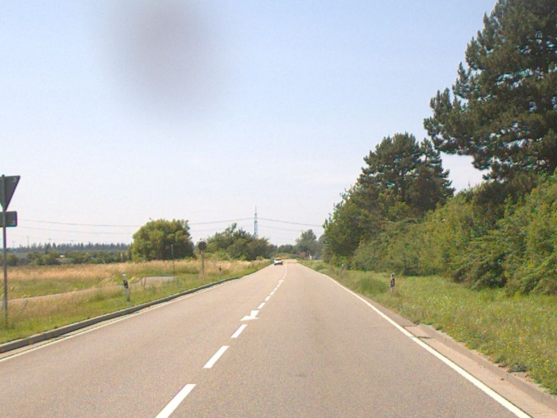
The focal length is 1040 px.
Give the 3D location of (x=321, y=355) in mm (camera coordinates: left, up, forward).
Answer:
(-693, -2260, 16703)

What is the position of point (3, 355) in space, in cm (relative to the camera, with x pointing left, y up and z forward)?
(495, -254, 1906)

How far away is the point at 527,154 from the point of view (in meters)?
40.4

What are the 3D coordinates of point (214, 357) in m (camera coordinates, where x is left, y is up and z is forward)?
(1.02, -2.28, 16.79)

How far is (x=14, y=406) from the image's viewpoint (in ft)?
38.8

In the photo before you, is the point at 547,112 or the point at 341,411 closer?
the point at 341,411

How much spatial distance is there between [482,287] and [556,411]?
27437 millimetres

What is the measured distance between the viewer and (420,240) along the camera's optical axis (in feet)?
201

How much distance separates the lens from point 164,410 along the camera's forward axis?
35.6ft

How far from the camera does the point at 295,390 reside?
1233 cm

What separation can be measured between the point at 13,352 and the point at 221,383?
312 inches

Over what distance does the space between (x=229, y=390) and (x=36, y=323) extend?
47.7 ft

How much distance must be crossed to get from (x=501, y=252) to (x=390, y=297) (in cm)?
604

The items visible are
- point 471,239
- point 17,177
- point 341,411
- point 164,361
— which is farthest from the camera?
point 471,239

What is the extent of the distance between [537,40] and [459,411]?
3722 cm

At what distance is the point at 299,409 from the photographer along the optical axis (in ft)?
35.5

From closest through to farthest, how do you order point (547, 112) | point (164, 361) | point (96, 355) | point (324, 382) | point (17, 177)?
point (324, 382) < point (164, 361) < point (96, 355) < point (17, 177) < point (547, 112)

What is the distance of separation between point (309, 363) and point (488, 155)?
91.9ft

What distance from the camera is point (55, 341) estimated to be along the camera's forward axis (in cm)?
2286

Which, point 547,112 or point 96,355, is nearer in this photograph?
point 96,355

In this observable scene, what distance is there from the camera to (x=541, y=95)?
40.8 metres

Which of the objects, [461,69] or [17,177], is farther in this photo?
[461,69]

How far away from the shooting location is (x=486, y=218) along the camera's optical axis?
42.4 m
